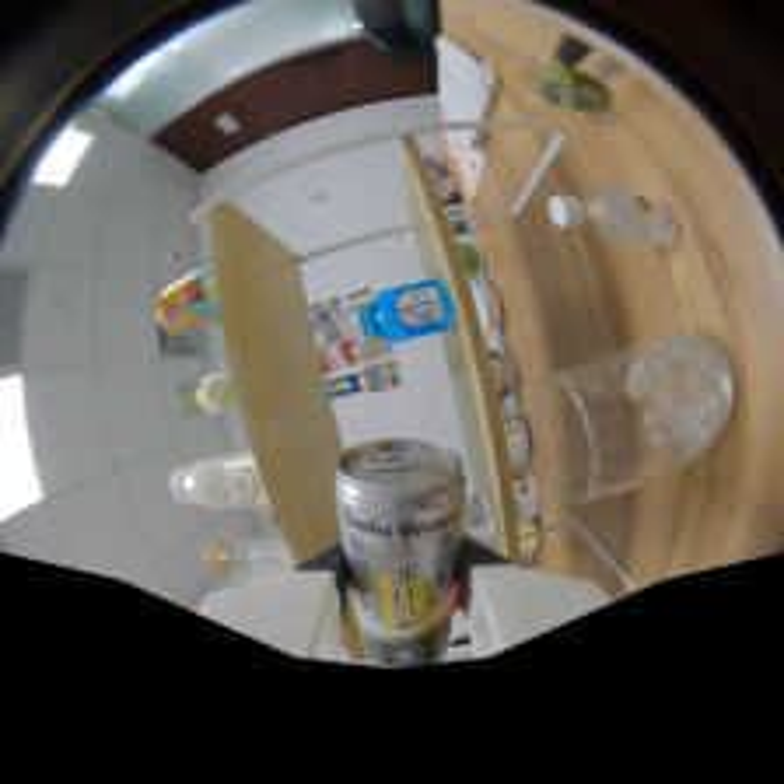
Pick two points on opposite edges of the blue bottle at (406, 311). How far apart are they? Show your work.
Physical span ≈ 3.5 cm
Endpoints: (400, 287), (412, 335)
Span in pixels = √((412 − 400)² + (335 − 287)²) = 49 px
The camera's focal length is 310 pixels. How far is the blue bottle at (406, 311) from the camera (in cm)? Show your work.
Distance from the camera = focal length × physical span ÷ span in pixels = 310 × 3.5 ÷ 49 = 22.1 cm
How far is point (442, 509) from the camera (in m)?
0.092
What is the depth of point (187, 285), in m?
0.214
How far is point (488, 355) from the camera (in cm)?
18.8
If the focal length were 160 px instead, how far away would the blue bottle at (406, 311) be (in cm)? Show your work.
Distance from the camera = focal length × physical span ÷ span in pixels = 160 × 3.5 ÷ 49 = 11.4 cm
